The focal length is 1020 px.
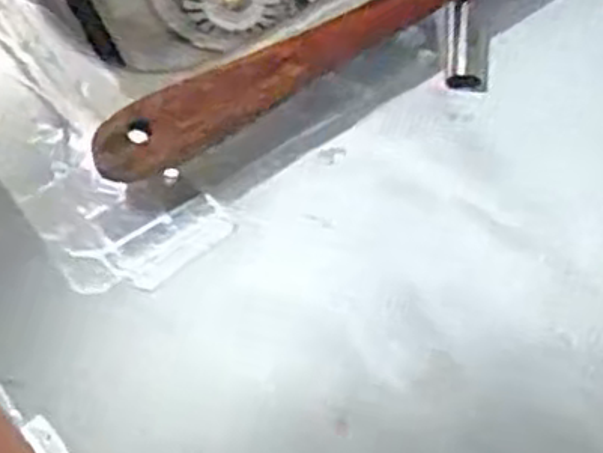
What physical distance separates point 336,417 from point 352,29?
159 millimetres

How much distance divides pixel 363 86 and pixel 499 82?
0.061 m

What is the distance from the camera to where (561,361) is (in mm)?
418

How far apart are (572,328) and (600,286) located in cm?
2.3

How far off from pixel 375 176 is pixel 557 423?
12.2 centimetres

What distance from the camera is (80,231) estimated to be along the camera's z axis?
1.358 feet

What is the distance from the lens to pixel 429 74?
0.460m

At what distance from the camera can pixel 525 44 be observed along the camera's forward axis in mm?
472

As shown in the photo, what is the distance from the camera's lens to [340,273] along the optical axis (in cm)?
42.1

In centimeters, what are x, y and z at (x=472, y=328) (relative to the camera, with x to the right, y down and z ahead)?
(6.8, 4.1, 41.8)

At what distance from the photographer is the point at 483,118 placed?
0.456 m

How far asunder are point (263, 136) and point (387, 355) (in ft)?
0.348

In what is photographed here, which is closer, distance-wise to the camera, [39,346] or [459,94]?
[39,346]

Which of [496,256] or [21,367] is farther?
[496,256]

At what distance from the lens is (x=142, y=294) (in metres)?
0.408

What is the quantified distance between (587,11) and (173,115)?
0.212m

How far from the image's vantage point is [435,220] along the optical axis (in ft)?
1.428

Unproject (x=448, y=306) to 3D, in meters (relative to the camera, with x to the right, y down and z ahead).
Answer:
(0.059, 0.032, 0.421)

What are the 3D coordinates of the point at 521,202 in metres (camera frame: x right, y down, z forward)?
(0.093, -0.011, 0.444)

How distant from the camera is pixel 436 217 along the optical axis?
1.432 feet
